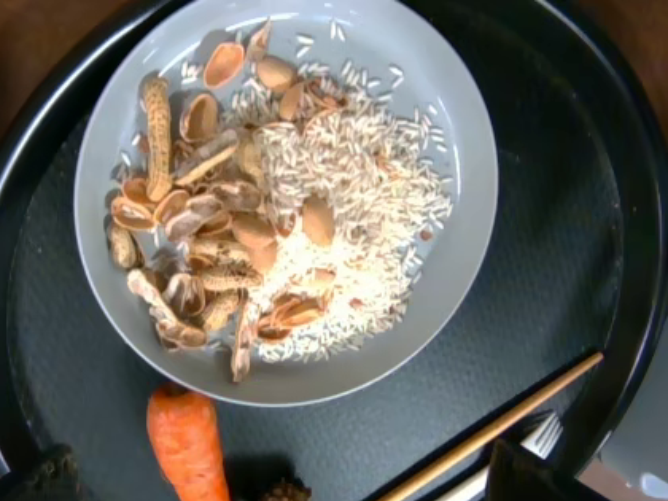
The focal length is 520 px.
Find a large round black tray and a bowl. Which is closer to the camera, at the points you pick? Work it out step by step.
Large round black tray: pixel (567, 296), depth ≈ 29.3 cm
Bowl: pixel (372, 32), depth ≈ 21.1 cm
Depths: 21.1 < 29.3
Closer to the camera: bowl
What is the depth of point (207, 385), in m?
0.24
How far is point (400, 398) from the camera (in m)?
0.29
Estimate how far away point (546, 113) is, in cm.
25.3
